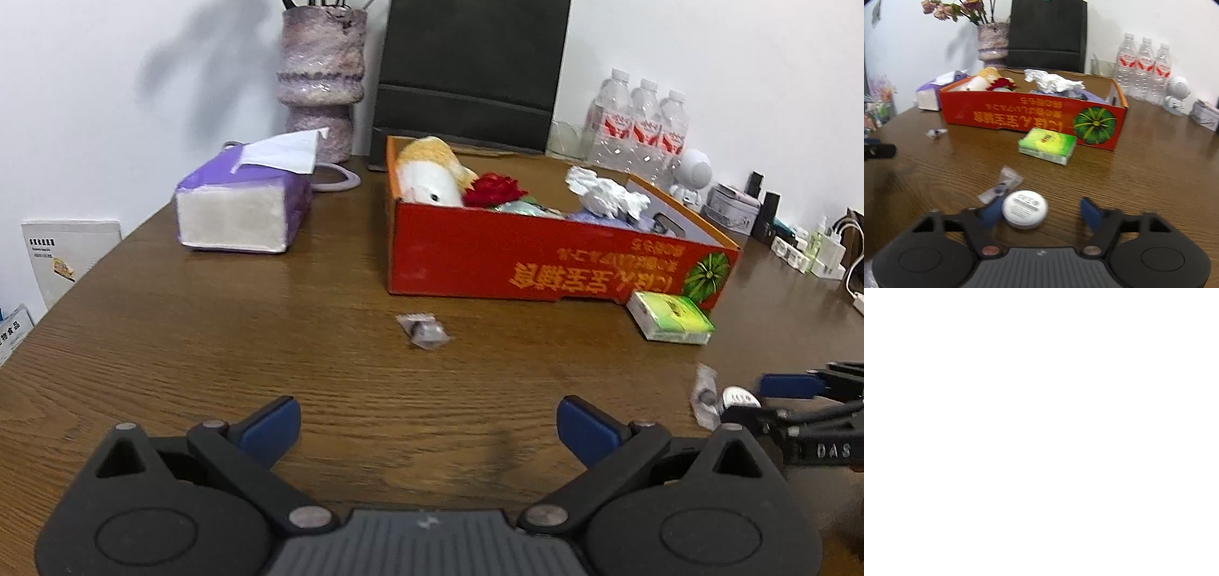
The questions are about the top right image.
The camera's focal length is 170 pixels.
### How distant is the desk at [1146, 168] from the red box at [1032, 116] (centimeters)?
A string stretched from the red box at [1032, 116] to the desk at [1146, 168] would measure 18.4 cm.

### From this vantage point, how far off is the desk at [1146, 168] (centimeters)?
The range from the camera to the desk at [1146, 168] is 21.4 cm.

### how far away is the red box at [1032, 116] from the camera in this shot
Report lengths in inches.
The camera is separated from the red box at [1032, 116] by 10.0 in.

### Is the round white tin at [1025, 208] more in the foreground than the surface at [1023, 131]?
yes

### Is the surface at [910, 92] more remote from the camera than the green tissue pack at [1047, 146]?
yes

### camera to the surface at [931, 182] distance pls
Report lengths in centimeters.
Seen from the camera, the surface at [931, 182] lies at a depth of 18.3 cm.

